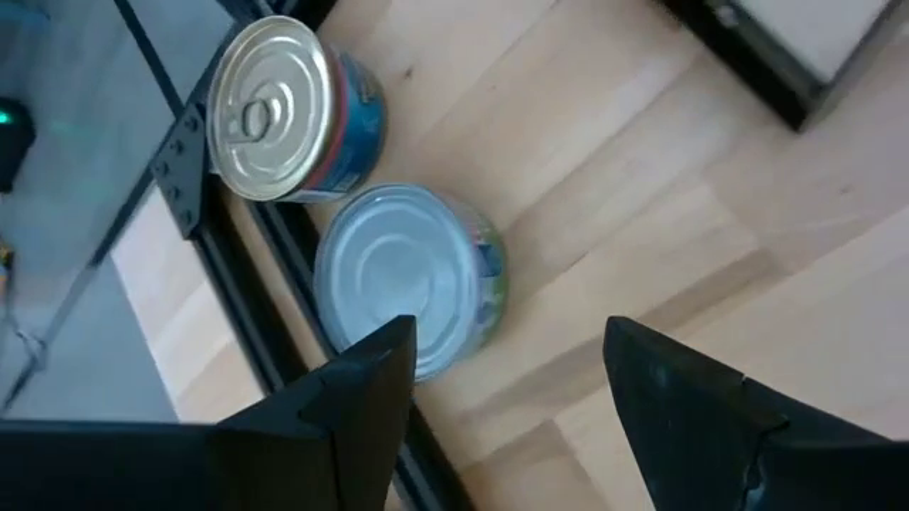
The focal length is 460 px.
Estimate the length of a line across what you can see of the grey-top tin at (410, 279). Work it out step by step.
Actual size ≈ 8.7 cm
Edges: (319, 247), (502, 313)
Size in the image = √((502 - 319)² + (313 - 247)²) = 195 px
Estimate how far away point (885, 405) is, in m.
0.15
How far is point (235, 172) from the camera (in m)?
0.23
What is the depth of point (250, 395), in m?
0.28
